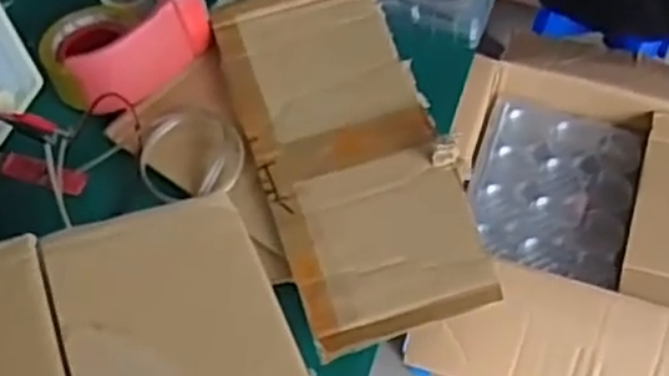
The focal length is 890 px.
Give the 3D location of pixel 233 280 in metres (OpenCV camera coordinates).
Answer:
(-0.056, 0.052, 0.490)

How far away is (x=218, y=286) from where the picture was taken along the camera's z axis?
485 mm

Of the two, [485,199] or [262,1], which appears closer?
[262,1]

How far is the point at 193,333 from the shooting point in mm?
465

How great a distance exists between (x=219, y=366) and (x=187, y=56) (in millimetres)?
469

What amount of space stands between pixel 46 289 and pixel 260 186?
1.076ft

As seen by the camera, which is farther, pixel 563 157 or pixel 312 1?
pixel 563 157

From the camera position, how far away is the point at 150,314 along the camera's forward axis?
18.41 inches

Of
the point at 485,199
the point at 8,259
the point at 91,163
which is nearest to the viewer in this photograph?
the point at 8,259

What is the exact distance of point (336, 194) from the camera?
76.8cm

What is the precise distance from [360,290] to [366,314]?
0.87 inches

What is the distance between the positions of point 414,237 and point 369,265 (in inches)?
1.77

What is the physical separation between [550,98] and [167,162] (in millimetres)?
659

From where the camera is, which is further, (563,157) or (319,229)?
(563,157)

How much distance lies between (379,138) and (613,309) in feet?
1.426

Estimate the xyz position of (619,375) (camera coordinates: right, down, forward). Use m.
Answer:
(0.338, 0.223, 1.048)

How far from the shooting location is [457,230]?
73.6 cm

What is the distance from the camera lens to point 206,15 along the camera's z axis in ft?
2.824

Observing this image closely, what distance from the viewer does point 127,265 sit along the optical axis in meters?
0.483

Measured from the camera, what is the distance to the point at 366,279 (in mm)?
724

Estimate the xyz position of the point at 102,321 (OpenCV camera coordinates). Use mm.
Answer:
(-121, 70, 461)

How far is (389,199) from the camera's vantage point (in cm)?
76.3

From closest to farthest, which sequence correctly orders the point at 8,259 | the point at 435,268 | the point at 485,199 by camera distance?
1. the point at 8,259
2. the point at 435,268
3. the point at 485,199
